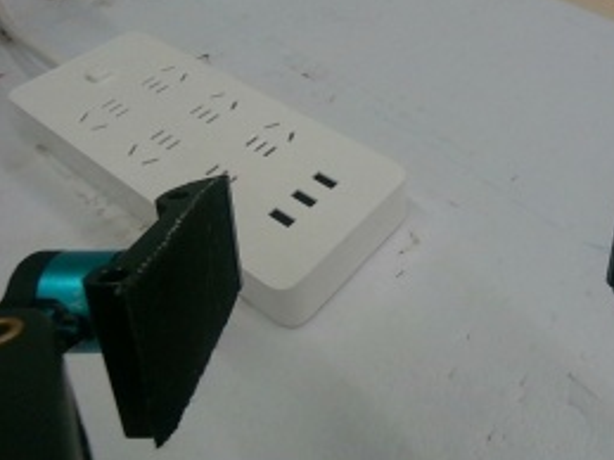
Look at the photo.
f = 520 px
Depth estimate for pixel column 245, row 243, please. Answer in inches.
8.7 inches

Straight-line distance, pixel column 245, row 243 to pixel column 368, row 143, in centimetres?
11.1 centimetres

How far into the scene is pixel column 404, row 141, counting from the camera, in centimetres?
29.4 centimetres

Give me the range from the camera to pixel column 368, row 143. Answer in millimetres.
296 millimetres

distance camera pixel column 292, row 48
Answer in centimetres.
36.9 centimetres

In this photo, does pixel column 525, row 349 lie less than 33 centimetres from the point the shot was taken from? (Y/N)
Y

